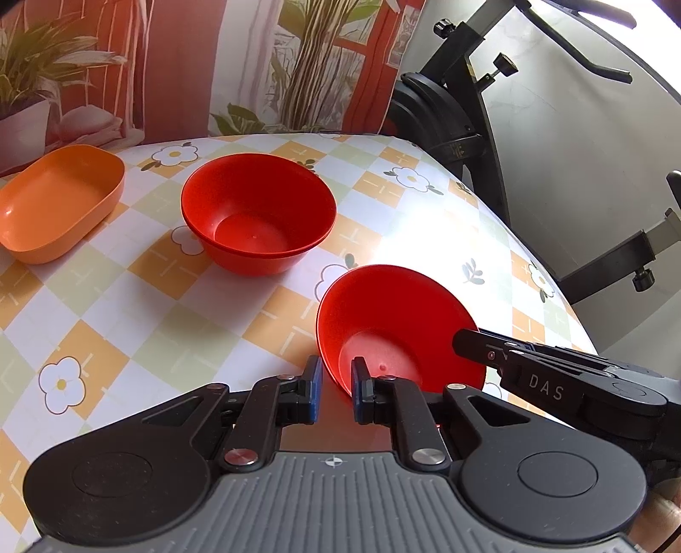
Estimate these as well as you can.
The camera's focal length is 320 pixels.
the checked floral tablecloth located at 128,340 range from camera: 7.3 in
pixel 314,59 camera distance: 18.3 in
distant one of the black exercise bike located at 460,128, the red bowl located at 396,323: the black exercise bike
straight-line distance the checked floral tablecloth located at 128,340 to the red bowl located at 396,323: 7.6 in
distance camera to pixel 470,160: 25.7 in
